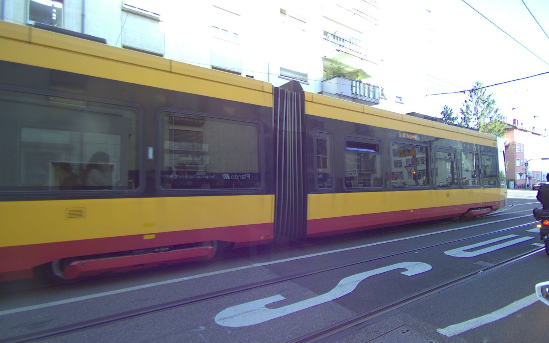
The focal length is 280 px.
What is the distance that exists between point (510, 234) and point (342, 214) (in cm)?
490

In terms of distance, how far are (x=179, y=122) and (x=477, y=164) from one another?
11.3 metres

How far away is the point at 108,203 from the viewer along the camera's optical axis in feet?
12.6

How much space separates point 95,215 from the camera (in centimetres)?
373

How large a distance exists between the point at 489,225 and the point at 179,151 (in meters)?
9.64

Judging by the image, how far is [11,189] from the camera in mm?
3221

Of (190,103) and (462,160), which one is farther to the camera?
(462,160)

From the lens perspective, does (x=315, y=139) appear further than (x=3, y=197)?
Yes

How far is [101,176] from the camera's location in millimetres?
3801

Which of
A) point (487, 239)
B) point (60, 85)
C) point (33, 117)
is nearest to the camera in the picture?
point (60, 85)

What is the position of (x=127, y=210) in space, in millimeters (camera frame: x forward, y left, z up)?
(3956, 2098, -498)

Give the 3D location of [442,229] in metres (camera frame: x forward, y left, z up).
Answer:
(8.20, -4.82, -1.57)

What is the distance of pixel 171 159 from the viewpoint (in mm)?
4342

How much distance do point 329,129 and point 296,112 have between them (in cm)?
95

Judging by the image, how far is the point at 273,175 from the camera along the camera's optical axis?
215 inches

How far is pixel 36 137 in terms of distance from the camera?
5.33 m

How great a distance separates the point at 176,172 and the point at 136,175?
56 cm

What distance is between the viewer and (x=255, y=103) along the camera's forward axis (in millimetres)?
5327

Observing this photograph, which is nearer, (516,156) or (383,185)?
(383,185)

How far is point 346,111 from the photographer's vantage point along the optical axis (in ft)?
21.7

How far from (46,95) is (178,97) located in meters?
1.62

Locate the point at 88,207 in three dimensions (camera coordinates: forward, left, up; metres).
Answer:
(3.71, 2.48, -0.43)

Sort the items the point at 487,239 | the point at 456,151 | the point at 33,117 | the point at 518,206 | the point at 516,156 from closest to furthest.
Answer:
the point at 33,117
the point at 487,239
the point at 456,151
the point at 518,206
the point at 516,156
